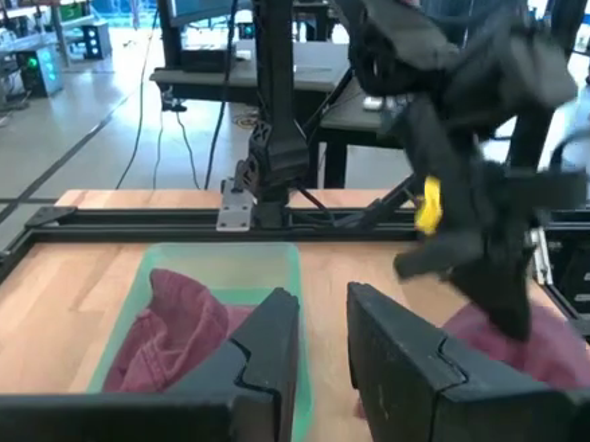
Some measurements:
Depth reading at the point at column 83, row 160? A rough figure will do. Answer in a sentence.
The camera depth at the point at column 83, row 160 is 10 ft.
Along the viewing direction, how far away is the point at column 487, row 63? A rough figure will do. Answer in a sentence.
Along the camera's viewing axis, the point at column 487, row 63 is 1 ft out.
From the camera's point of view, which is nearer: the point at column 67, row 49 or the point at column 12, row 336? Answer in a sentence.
In the depth comparison of the point at column 67, row 49 and the point at column 12, row 336, the closer one is the point at column 12, row 336.
